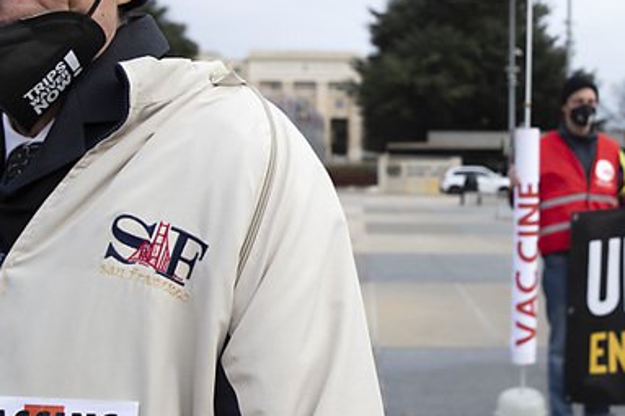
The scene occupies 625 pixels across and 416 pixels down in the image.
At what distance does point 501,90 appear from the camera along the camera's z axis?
1916 inches

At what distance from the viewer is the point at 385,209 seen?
84.7ft

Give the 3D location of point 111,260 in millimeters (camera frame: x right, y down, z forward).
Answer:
(-269, 69, 1166)

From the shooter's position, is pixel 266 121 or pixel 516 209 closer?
pixel 266 121

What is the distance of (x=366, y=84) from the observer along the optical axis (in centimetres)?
5190

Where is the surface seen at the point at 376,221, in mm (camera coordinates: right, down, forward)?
(1595, 317, 20581)

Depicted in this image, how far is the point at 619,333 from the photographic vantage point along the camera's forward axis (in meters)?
4.21

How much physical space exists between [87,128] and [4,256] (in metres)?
0.22

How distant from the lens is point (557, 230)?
4447 millimetres

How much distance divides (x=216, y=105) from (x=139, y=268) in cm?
26

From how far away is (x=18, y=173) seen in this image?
1.34 m

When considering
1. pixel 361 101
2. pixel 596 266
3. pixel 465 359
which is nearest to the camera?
pixel 596 266

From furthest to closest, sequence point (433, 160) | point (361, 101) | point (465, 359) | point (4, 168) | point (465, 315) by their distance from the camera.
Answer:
1. point (361, 101)
2. point (433, 160)
3. point (465, 315)
4. point (465, 359)
5. point (4, 168)

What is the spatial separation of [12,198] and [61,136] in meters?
0.12

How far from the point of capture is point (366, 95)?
52091 millimetres

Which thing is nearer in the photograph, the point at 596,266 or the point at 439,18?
the point at 596,266

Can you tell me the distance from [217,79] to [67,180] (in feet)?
0.88

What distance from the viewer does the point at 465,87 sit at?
47.8 metres

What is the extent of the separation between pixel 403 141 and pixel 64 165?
5267cm

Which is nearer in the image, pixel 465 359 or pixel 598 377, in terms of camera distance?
pixel 598 377

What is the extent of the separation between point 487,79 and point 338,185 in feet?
39.3

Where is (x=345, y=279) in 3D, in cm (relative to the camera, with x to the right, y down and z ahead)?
(5, 10, 118)

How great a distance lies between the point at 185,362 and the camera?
116cm
